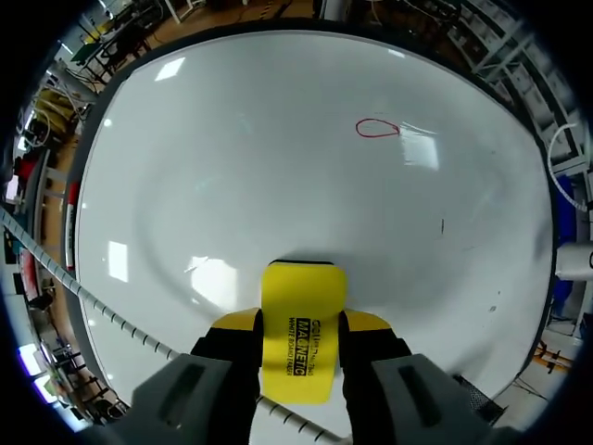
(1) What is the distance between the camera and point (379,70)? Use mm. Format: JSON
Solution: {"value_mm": 148}
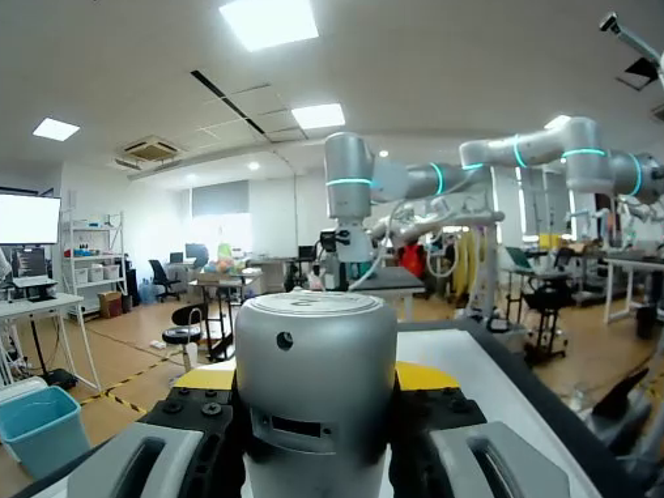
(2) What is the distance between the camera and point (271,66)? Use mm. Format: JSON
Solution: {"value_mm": 2064}
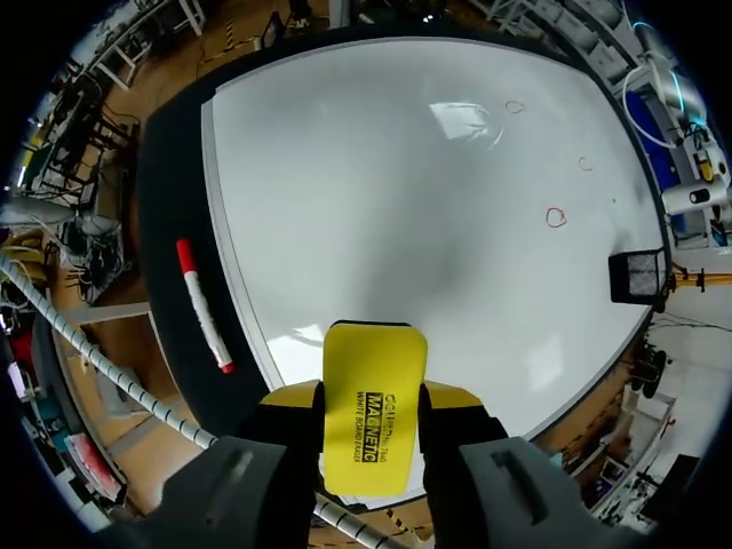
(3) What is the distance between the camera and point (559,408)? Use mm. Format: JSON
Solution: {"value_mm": 222}
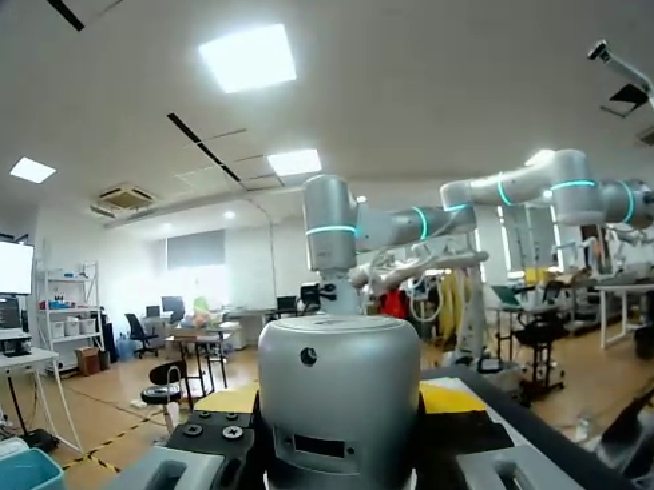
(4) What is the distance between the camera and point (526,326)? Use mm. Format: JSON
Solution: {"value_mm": 1926}
